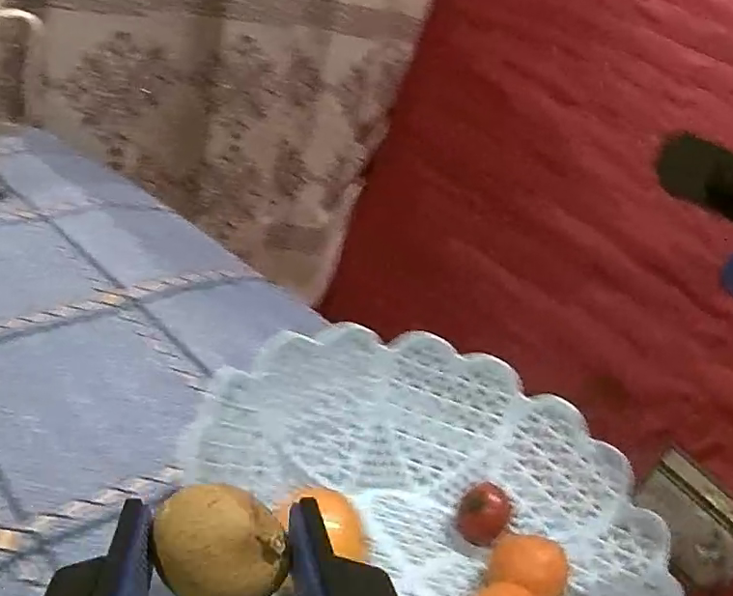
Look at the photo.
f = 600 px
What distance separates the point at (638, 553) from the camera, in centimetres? 24.0 cm
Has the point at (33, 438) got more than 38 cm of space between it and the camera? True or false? false
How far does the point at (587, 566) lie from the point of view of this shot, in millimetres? 252 mm
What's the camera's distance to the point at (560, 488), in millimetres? 284 mm
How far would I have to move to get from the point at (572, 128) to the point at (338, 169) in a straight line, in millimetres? 430 mm
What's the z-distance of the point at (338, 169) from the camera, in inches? 42.1 in
